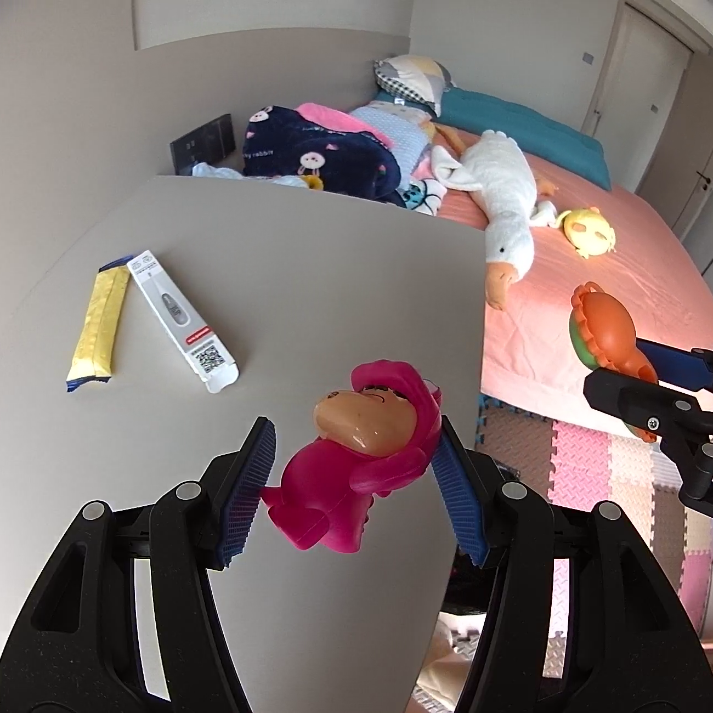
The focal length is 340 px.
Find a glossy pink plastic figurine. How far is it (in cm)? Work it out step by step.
Pixel: (374, 444)
Edge pixels: (314, 423), (394, 490)
Size in pixels = √((394 − 314)² + (490 − 423)²) = 104 px
Real size ≈ 3.0 cm
Depth = focal length × real size / size in pixels = 340 × 3.0 / 104 = 9.8 cm
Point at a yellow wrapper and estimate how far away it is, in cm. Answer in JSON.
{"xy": [91, 362], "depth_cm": 20.5}
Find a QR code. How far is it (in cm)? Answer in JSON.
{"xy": [210, 357], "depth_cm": 21.2}
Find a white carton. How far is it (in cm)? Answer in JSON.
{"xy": [186, 328], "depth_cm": 22.1}
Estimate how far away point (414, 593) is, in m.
0.157
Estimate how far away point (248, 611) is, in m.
0.143
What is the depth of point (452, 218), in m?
0.880
